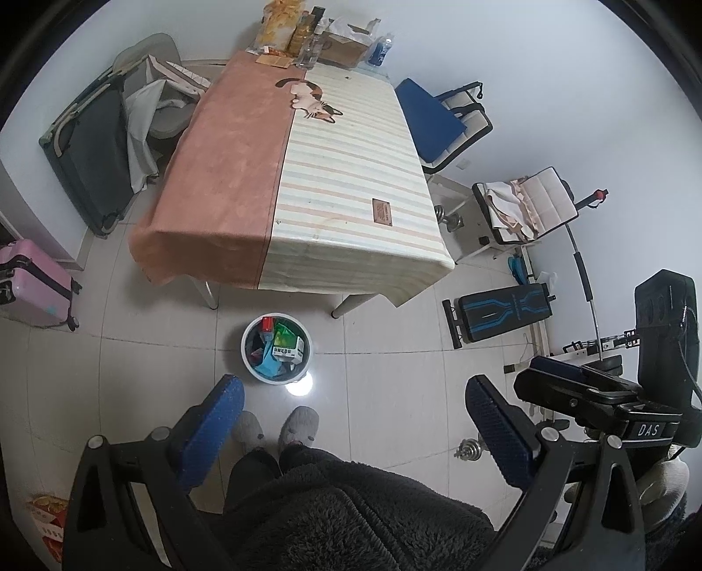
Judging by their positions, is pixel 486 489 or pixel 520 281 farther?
pixel 520 281

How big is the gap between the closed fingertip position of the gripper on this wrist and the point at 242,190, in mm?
516

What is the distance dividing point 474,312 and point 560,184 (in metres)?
1.123

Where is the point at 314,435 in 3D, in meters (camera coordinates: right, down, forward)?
(-0.174, 0.587, 1.033)

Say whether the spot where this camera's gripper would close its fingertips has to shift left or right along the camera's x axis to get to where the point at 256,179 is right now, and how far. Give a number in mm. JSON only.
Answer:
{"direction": "left", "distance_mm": 218}

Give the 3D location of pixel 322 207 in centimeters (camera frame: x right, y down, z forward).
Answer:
(-7.1, -20.0, 56.6)

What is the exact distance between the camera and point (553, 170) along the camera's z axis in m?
1.346

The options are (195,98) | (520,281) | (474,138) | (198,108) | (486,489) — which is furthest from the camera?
(520,281)

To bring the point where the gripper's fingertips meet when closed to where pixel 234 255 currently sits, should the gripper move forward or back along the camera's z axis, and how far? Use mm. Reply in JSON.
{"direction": "forward", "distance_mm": 413}

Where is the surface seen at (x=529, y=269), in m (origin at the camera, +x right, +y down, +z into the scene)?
(1.549, -0.258, 2.018)

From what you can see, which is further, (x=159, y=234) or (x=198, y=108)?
(x=198, y=108)

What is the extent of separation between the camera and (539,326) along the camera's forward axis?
192.1 cm

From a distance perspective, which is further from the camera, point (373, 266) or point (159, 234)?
point (373, 266)

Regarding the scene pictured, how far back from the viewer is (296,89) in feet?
2.245

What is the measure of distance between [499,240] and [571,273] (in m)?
0.962

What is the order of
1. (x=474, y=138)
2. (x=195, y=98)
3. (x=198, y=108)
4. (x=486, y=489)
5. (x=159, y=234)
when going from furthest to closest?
1. (x=486, y=489)
2. (x=474, y=138)
3. (x=195, y=98)
4. (x=198, y=108)
5. (x=159, y=234)

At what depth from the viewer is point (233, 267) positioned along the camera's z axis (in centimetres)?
59.5

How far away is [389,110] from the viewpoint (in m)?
0.830

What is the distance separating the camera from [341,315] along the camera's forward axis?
1217 millimetres

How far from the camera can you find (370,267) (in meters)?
0.665

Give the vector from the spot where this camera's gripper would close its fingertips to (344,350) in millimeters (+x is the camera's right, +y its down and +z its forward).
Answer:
(-51, 212, 1116)

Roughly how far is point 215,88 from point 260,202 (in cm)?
52.7

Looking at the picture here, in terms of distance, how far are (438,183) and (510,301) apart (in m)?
1.101

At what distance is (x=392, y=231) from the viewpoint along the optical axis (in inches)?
24.49

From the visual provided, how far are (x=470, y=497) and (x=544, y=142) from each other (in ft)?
8.212

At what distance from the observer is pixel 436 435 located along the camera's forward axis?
129.5cm

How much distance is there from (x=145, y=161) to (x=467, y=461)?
2.447 meters
